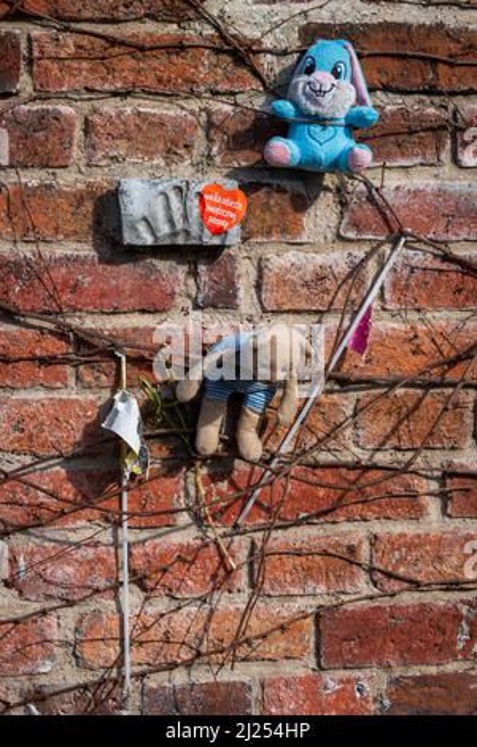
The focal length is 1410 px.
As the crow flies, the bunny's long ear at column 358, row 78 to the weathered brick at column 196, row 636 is 0.65 m.
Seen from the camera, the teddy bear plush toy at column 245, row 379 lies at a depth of 1.53 m.
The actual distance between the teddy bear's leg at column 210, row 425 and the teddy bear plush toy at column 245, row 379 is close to 0.07 m.
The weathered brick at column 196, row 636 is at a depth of 1.60 m.
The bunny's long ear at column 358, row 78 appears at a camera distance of 1.53 m.
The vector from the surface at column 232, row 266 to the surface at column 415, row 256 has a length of 0.21 m.
